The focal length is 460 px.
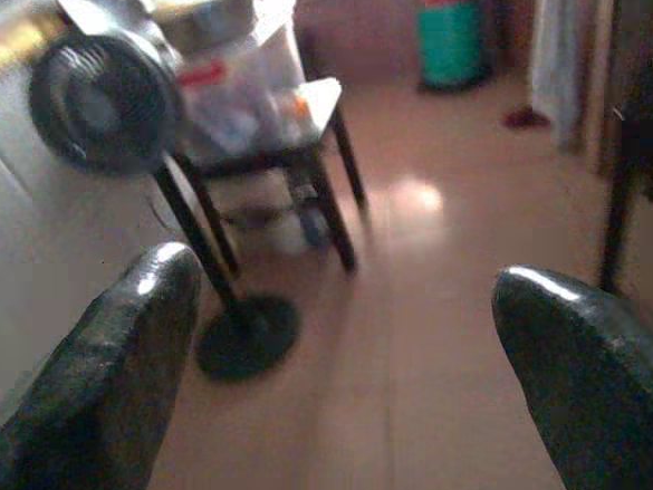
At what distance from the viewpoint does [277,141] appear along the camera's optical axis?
1142 millimetres

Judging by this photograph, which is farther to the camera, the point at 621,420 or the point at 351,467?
the point at 351,467

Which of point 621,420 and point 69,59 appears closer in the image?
point 621,420

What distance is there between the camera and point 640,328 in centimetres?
6.9

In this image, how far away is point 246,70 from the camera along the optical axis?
100.2cm

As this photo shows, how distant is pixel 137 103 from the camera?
777mm

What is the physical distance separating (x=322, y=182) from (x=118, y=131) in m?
0.542

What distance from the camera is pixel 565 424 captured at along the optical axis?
7.6cm

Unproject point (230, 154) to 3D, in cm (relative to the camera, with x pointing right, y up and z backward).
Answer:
(-24.2, 22.7, -114.1)

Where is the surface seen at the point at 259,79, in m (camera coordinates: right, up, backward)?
(-0.152, 0.374, -1.026)

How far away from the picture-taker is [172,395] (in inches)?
3.34

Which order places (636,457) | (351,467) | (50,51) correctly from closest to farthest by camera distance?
(636,457) → (50,51) → (351,467)

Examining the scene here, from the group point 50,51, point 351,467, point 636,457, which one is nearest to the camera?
point 636,457

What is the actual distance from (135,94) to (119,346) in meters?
0.813

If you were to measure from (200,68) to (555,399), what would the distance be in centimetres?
105.4

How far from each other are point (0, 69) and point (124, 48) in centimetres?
31.4

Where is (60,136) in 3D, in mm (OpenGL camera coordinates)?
(-482, 196, -814)

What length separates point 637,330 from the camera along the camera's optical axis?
2.71 inches

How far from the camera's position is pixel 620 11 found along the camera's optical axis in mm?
1115

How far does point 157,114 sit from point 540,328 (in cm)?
81.1

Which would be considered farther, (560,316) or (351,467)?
(351,467)

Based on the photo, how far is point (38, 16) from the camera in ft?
3.143

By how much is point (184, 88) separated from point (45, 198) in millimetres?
371
